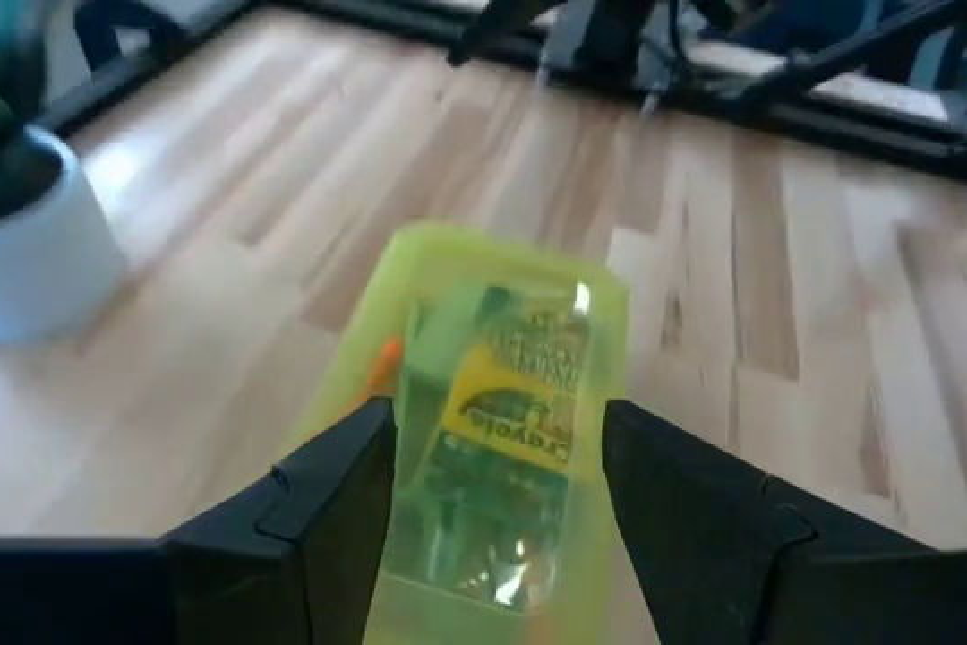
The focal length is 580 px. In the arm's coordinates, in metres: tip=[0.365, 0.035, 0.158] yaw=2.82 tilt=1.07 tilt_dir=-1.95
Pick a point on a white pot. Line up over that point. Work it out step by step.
White pot: at (17, 276)
Spot straight below the gripper: (452, 620)
Error right in the image ≈ -0.216 m
Error up in the image ≈ 0.147 m
Image right, in the arm's axes = (cos(yaw), sin(yaw)) = (cos(2.82), sin(2.82)) = (-0.949, 0.316)
Image up, in the arm's axes = (-sin(yaw), cos(yaw)) = (-0.316, -0.949)
Move = error right · image right + error up · image up = -0.216 · (-0.949, 0.316) + 0.147 · (-0.316, -0.949) = (0.159, -0.208) m
Target = tip + move = (0.365, 0.035) + (0.159, -0.208) = (0.524, -0.173) m
Distance to move = √(0.159² + (-0.208)²) = 0.262 m
Lined up already (within 0.02 m)? 0.262 ≥ 0.02, so no
